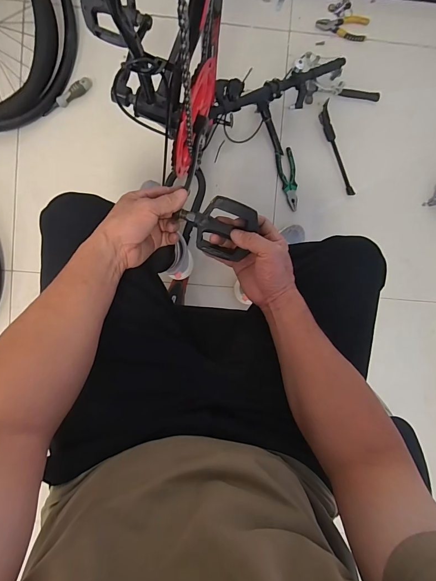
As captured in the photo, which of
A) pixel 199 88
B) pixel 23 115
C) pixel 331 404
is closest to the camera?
pixel 331 404

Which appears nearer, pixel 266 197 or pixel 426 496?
pixel 426 496

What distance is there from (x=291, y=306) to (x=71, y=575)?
33.6cm

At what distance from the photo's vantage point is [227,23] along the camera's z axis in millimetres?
924

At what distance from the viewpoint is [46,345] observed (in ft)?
0.999

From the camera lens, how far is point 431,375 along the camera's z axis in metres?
1.048

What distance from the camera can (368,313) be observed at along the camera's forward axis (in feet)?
1.579

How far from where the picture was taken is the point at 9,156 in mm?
930

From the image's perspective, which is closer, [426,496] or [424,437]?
[426,496]

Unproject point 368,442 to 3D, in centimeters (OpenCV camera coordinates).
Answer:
(15.7, 15.8, 32.5)

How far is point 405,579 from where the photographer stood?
20.6 cm

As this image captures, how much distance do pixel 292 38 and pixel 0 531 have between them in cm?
124.1

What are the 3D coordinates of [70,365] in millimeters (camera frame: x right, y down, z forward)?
(-152, 78, 320)

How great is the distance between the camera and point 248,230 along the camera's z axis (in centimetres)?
44.1

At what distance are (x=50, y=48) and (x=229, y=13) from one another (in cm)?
52.4

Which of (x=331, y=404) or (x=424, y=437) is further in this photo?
(x=424, y=437)

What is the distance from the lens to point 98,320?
365 millimetres

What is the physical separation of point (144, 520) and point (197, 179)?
33.17 inches

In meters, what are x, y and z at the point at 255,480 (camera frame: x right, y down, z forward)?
(0.036, 0.185, 0.302)

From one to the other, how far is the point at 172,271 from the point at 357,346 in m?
0.524

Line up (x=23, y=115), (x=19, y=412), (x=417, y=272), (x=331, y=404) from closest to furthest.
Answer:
(x=19, y=412), (x=331, y=404), (x=23, y=115), (x=417, y=272)

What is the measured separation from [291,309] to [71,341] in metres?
0.270

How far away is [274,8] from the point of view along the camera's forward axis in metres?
0.939
